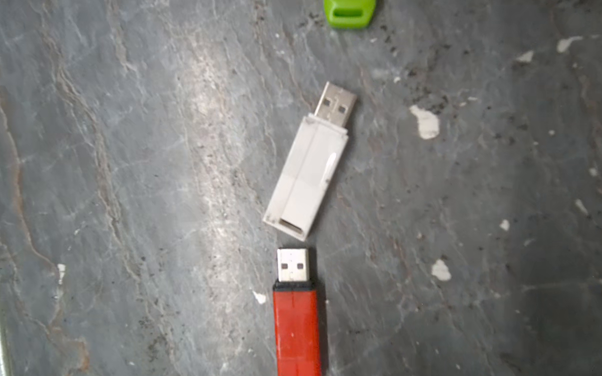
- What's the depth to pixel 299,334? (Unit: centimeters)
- approx. 12.7 cm
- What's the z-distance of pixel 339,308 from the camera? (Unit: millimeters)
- approx. 134 mm
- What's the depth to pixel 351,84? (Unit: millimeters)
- approx. 130 mm
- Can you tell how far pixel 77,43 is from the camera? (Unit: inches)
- approx. 5.7 in
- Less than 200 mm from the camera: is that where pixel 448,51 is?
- yes
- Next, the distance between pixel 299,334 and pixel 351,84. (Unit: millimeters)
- approx. 91 mm
